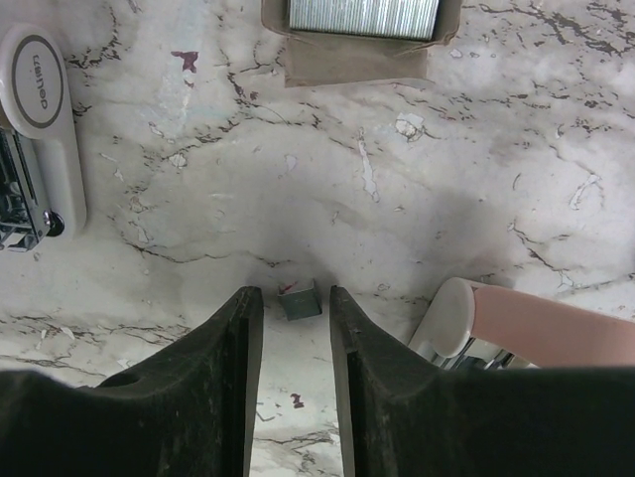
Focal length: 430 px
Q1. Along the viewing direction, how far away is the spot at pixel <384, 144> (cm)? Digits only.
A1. 12.4

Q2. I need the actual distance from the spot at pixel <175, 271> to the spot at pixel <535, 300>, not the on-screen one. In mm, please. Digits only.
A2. 110

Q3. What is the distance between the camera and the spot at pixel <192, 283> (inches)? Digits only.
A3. 5.9

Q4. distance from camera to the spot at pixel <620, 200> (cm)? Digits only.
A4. 13.4

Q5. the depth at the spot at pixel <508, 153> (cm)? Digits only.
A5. 12.6

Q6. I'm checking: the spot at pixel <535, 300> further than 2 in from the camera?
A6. Yes.

